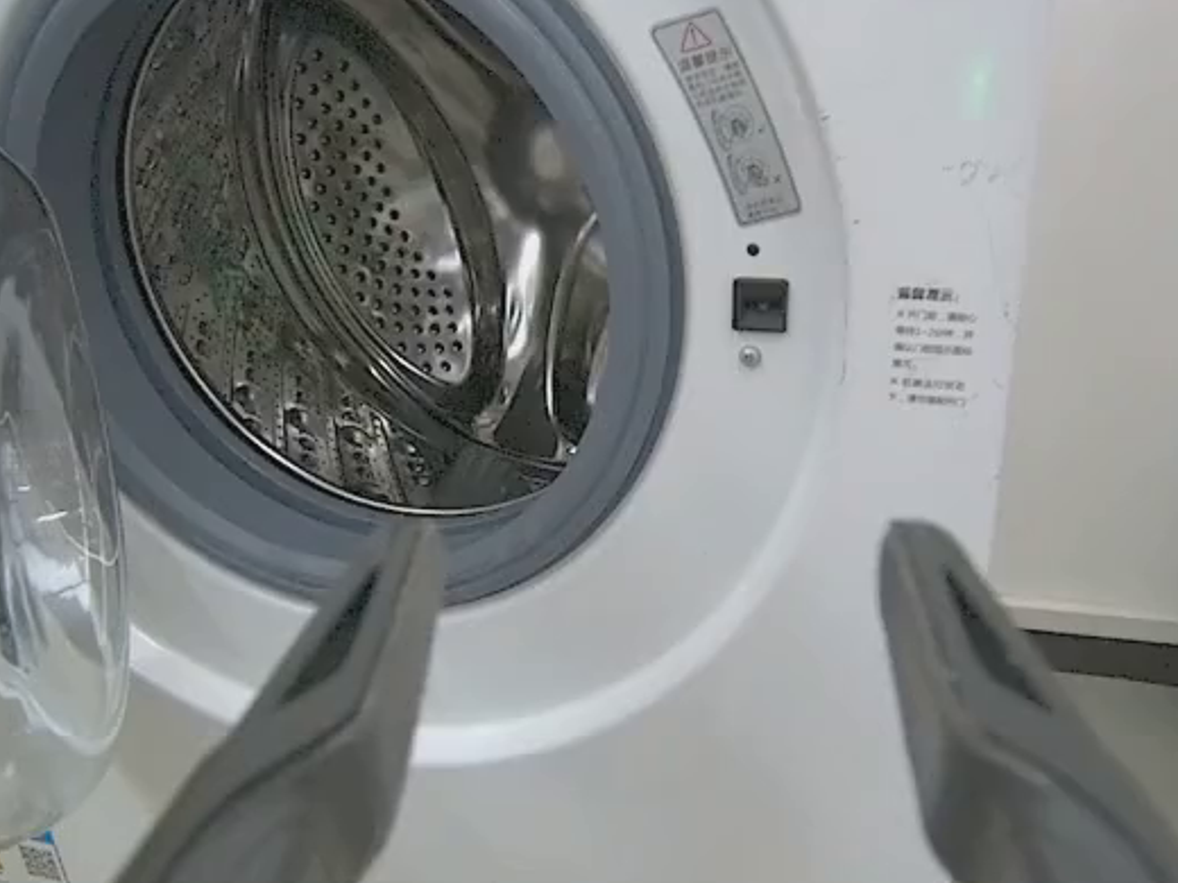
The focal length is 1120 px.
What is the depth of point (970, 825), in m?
0.084
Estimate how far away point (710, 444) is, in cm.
47.6
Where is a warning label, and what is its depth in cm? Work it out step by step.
Location: (698, 44)
Endpoints: (685, 18), (775, 216)
Size in the image = √((775 - 685)² + (216 - 18)²) = 217 px
True size ≈ 7.9 cm
Depth = focal length × true size / size in the image = 1120 × 7.9 / 217 = 40.8 cm
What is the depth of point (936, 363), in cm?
41.7
